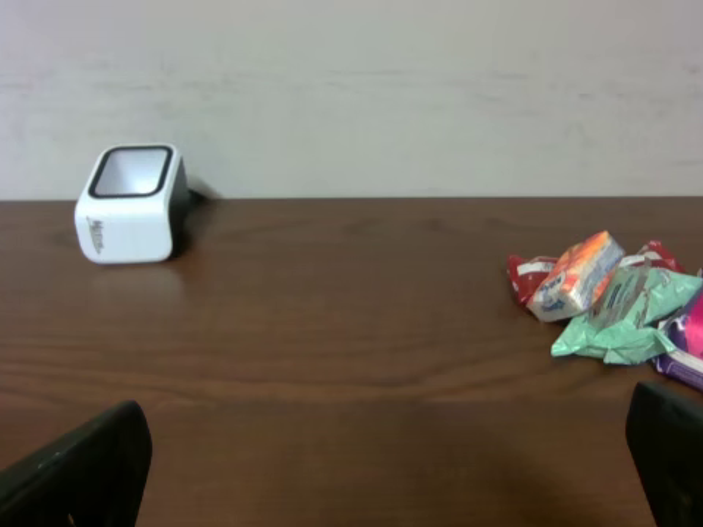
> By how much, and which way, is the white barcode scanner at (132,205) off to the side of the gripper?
23.2 centimeters to the left
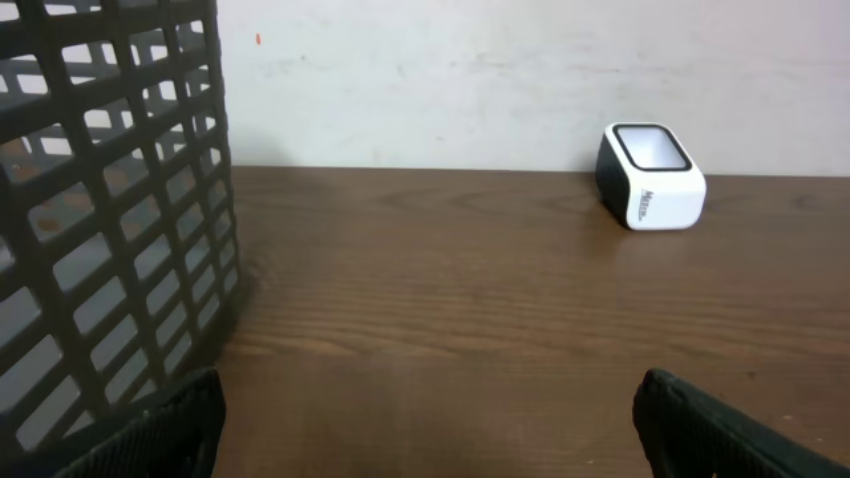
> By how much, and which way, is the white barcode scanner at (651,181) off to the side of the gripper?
23.4 centimeters to the right
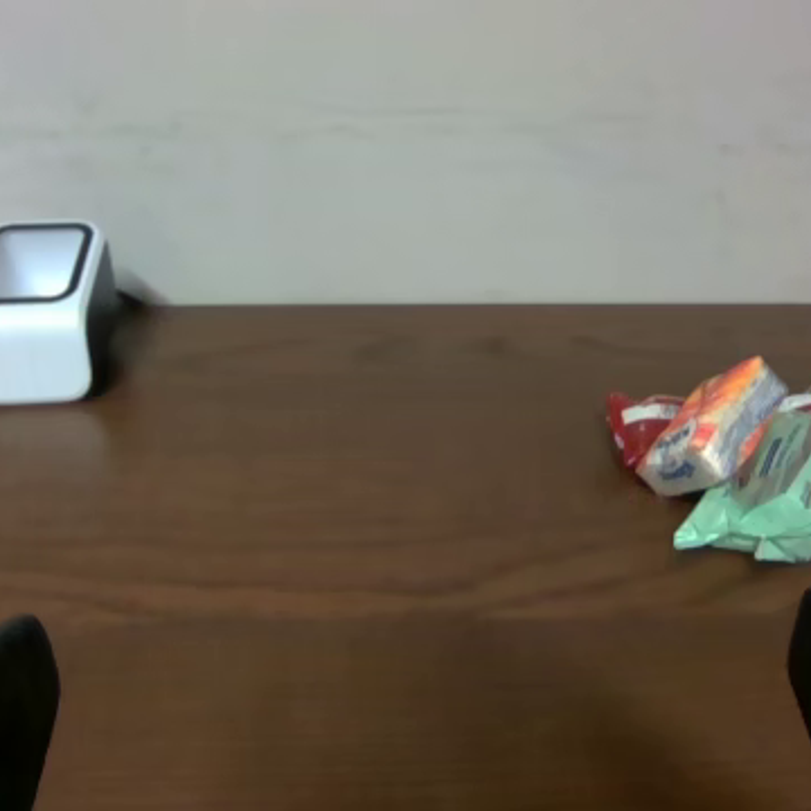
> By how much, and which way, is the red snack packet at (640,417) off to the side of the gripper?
13.0 centimeters to the right
